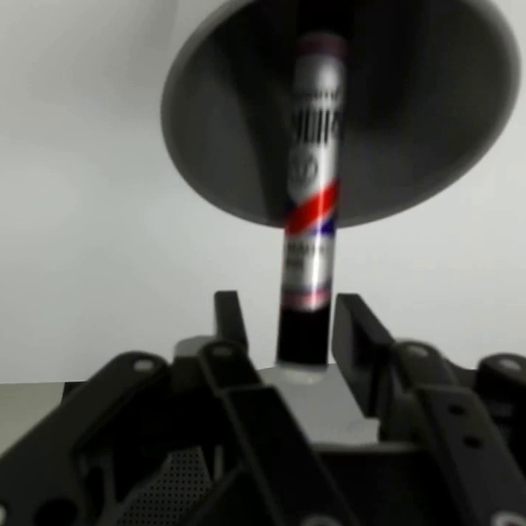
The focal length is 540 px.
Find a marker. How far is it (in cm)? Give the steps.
Location: (328, 57)
Endpoints: (287, 187), (338, 191)
Apparent size = √((338 - 287)² + (191 - 187)²) = 51 px
Actual size ≈ 1.6 cm
Distance = focal length · actual size / apparent size = 540 · 1.6 / 51 = 16.9 cm
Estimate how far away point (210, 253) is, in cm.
41.7
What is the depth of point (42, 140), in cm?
32.4
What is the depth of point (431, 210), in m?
0.358
